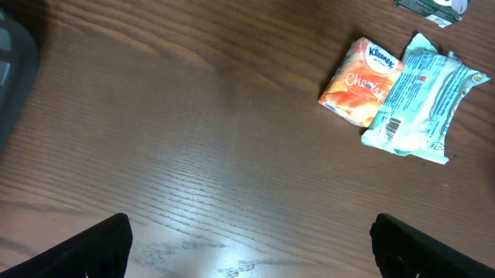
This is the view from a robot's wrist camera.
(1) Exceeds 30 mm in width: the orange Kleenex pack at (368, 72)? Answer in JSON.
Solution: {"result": true}
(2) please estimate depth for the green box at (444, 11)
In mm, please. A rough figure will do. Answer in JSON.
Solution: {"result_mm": 248}
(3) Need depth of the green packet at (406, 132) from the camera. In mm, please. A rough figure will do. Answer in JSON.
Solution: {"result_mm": 248}
